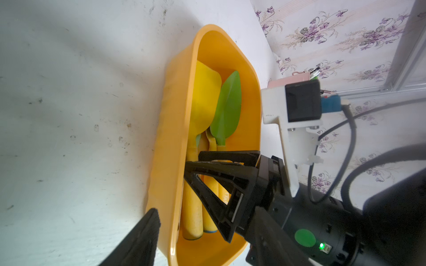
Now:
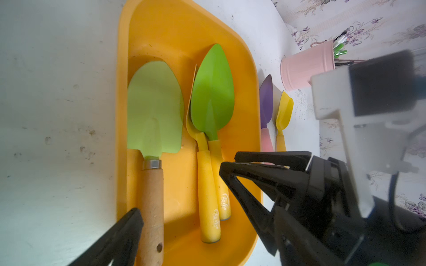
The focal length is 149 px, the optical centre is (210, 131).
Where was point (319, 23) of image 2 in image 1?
[298, 56]
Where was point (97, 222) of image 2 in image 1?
[125, 206]
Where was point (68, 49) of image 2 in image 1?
[119, 52]
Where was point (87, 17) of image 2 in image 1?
[134, 28]
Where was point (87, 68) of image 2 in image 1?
[130, 70]
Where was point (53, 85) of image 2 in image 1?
[104, 81]
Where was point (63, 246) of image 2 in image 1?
[97, 224]
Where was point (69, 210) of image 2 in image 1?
[105, 192]
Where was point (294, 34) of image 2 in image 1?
[278, 61]
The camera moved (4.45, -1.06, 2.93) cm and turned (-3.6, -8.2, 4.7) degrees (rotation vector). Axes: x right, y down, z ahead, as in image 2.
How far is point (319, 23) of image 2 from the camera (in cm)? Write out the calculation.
In image 1: (298, 56)
Lens distortion: small, but non-square pixels can throw off triangulation
Depth ~ 50.4 cm
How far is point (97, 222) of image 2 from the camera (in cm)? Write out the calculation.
In image 1: (125, 206)
Lens distortion: small, but non-square pixels can throw off triangulation
Depth ~ 13.3 cm
